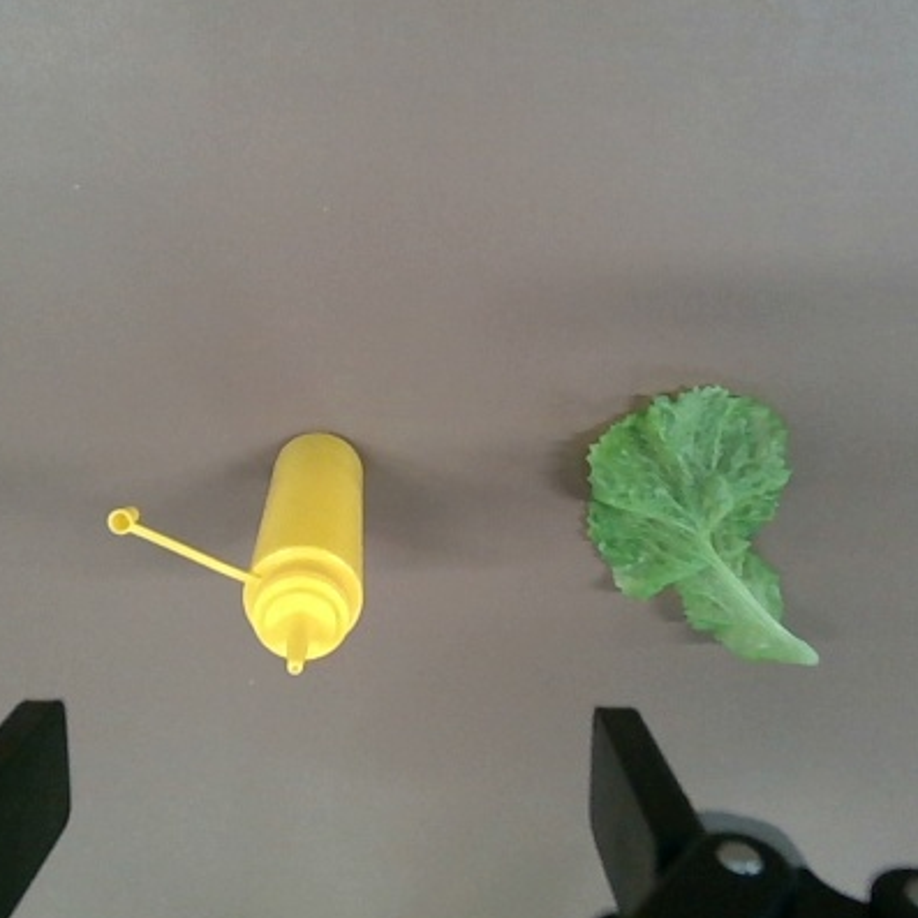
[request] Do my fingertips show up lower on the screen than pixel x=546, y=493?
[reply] Yes.
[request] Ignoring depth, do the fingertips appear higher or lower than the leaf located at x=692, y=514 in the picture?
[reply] In the picture, the fingertips appear lower than the leaf located at x=692, y=514.
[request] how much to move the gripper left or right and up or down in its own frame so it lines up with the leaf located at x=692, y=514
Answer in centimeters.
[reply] It's 16.9 cm to the right and 3.5 cm down in the gripper's frame.
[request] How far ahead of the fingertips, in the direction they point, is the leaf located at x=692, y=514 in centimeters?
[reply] About 30.4 cm.
